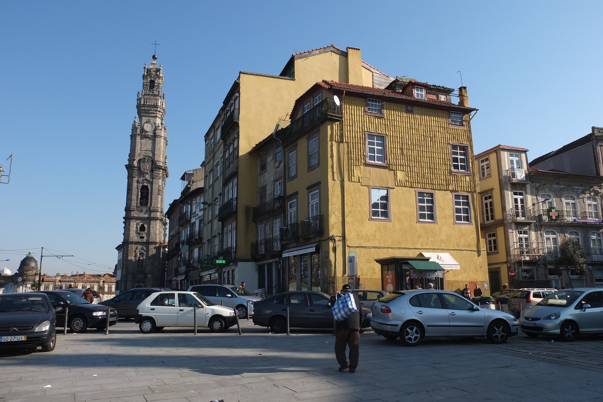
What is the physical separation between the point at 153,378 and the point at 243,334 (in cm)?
765

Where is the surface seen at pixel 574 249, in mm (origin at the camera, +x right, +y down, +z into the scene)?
(20808, 3721, 37344)

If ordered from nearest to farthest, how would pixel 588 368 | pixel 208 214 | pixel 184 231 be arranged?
pixel 588 368 → pixel 208 214 → pixel 184 231

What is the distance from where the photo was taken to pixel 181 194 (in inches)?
2677

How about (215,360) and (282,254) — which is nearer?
(215,360)

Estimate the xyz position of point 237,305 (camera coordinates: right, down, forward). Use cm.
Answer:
(-283, 462, 2175)

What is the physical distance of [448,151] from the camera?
29688 millimetres

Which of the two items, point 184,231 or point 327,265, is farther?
point 184,231

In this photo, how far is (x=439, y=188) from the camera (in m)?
28.9

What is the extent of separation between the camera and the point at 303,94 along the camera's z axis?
30.1 metres

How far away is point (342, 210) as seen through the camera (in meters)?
26.3

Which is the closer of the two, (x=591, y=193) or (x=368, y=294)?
(x=368, y=294)

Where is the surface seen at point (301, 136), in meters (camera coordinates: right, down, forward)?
(-0.02, -3.95, 29.80)

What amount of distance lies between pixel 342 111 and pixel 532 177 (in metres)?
20.7

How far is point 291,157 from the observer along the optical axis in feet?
102

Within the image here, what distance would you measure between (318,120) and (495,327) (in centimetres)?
1685

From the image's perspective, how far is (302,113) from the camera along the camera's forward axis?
103 feet

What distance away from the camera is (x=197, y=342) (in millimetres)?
13773

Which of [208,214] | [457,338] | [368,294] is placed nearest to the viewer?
[457,338]

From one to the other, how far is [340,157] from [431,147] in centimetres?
619

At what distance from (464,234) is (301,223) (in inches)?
379

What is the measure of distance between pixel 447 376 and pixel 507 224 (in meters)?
32.2

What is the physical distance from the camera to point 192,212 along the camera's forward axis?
57.3 meters
